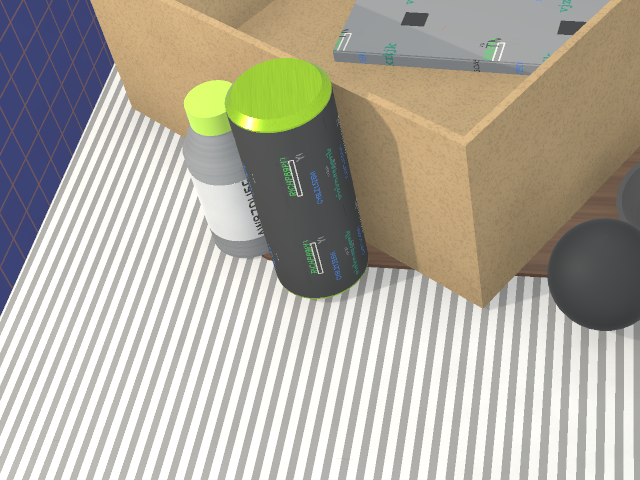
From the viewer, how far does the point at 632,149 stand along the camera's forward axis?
0.659 metres

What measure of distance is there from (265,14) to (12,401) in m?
0.340

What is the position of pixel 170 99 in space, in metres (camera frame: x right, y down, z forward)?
(-0.095, -0.089, 0.717)

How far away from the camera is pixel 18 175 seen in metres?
1.178

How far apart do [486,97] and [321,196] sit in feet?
0.621

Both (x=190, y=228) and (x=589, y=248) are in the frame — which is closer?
(x=589, y=248)

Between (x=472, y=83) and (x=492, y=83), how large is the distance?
0.013 metres

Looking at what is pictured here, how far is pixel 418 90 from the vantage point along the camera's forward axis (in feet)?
2.387

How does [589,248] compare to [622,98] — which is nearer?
[589,248]

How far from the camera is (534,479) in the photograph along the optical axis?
535mm

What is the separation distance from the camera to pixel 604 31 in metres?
0.569

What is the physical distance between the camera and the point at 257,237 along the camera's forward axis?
0.648 metres

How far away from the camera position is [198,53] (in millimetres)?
648

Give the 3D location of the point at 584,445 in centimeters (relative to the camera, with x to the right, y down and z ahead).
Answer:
(12.7, 9.9, 54.3)

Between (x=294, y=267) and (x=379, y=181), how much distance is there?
6.5 centimetres

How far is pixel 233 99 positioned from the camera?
54.7 cm

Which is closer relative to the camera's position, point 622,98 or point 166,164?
point 622,98
